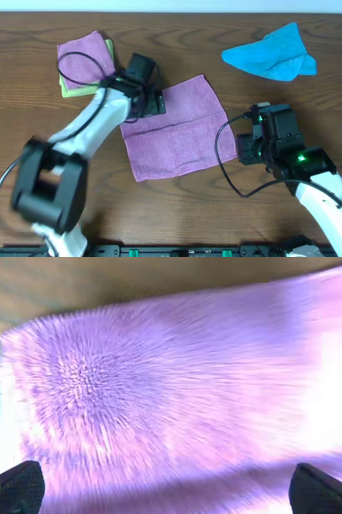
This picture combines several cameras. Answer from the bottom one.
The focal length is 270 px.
Is the tool tip left of the cloth at (144, 388)? Nope.
if the hand moves 2 inches straight ahead, does it still fall short of the cloth at (144, 388) Yep.
